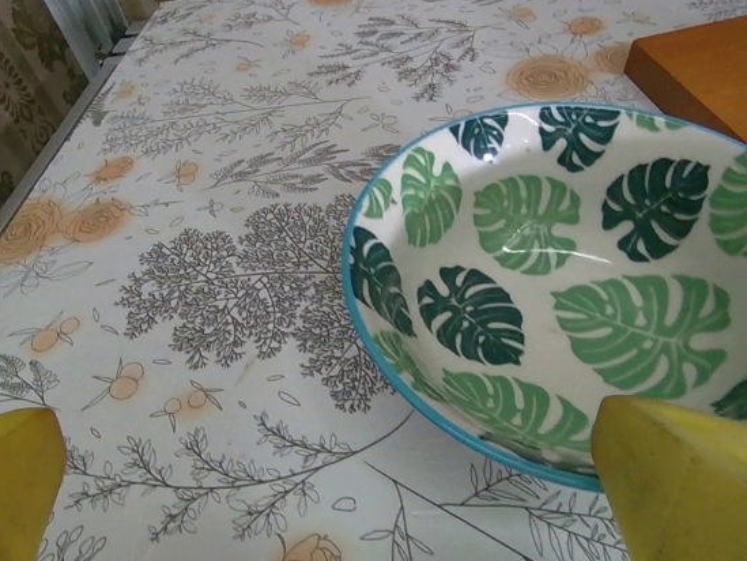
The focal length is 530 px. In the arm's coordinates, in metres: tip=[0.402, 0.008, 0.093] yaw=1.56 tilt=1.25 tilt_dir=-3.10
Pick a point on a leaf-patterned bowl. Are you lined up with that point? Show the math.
Leaf-patterned bowl: pixel (529, 304)
Spot straight below the gripper: (370, 549)
Gap right in the image ≈ 0.060 m
Gap up in the image ≈ 0.068 m
Image right, in the arm's axes = (cos(yaw), sin(yaw)) = (cos(1.56), sin(1.56)) = (0.011, 1.000)
Image up, in the arm's axes = (-sin(yaw), cos(yaw)) = (-1.000, 0.011)
Move = gap right × image right + gap up × image up = 0.060 × (0.011, 1.000) + 0.068 × (-1.000, 0.011) = (-0.067, 0.061) m
New position = tip + move = (0.402, 0.008) + (-0.067, 0.061) = (0.335, 0.069) m
Distance to move = √((-0.067)² + 0.061²) = 0.091 m
Lined up (within 0.02 m)? 0.091 ≥ 0.02, so no
